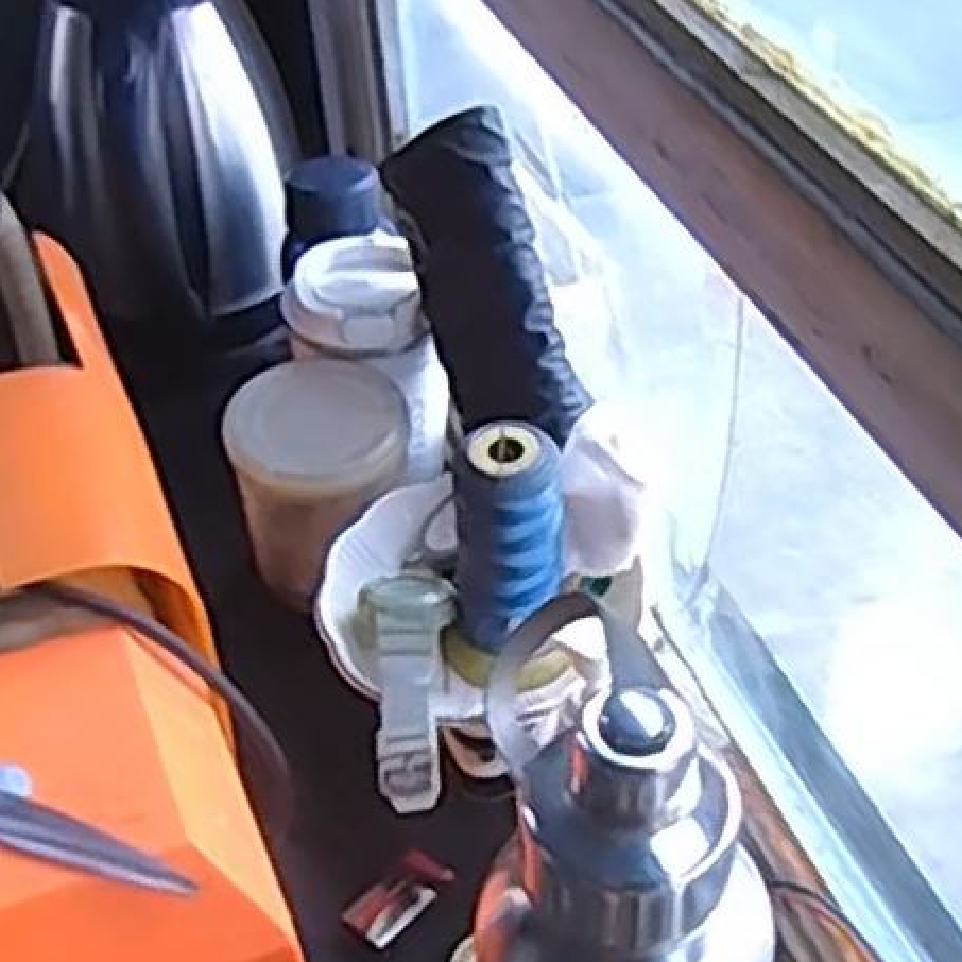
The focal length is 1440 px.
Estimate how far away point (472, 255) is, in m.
0.660
